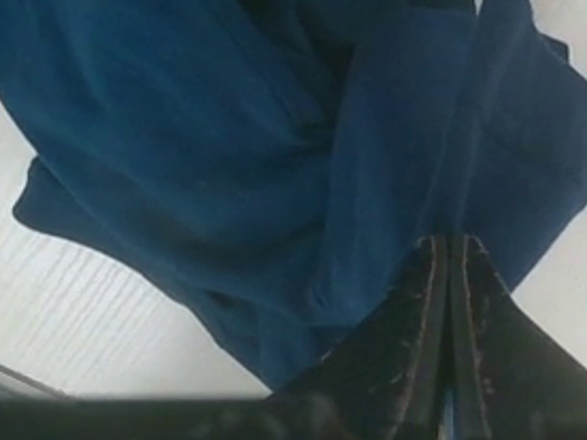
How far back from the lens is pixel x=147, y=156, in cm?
29.4cm
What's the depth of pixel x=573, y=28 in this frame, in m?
0.300m
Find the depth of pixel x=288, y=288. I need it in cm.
31.4cm
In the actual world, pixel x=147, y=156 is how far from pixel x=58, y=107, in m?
0.034m
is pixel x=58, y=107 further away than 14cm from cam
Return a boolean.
true
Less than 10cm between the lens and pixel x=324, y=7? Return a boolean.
false
